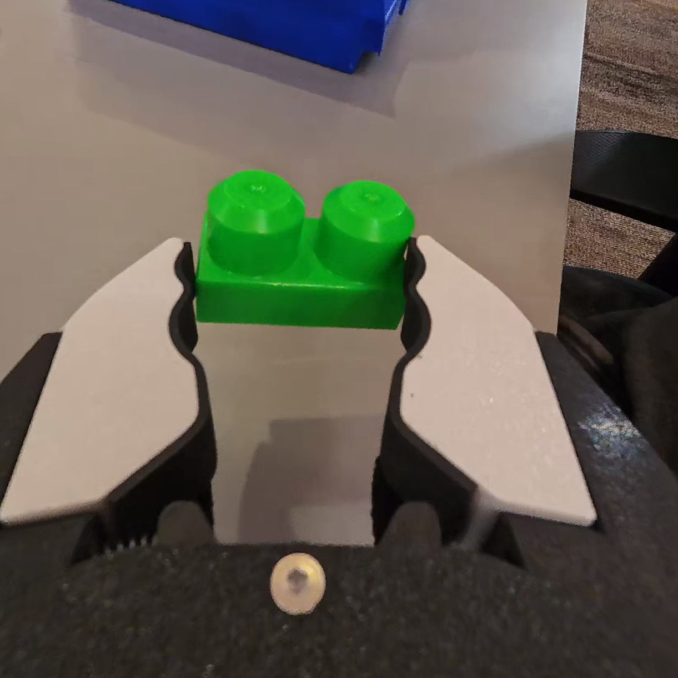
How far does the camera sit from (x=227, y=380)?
0.753ft

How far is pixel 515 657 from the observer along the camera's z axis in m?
0.051

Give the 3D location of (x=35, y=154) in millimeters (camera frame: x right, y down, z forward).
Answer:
(-199, -121, 262)

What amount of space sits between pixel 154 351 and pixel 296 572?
4.8cm

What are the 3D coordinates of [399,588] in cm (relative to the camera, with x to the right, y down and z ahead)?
(0.6, 2.6, 5.4)

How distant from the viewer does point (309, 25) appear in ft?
0.978

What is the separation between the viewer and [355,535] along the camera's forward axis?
0.701 ft

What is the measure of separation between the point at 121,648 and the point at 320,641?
0.064ft

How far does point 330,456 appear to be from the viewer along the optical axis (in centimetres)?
22.4

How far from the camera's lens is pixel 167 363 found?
0.082 metres

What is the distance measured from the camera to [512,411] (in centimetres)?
7.8

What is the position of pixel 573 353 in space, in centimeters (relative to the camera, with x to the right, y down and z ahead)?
(16.1, 0.6, 33.0)

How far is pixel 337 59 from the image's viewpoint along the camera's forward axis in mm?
320

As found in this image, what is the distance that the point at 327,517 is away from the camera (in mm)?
215
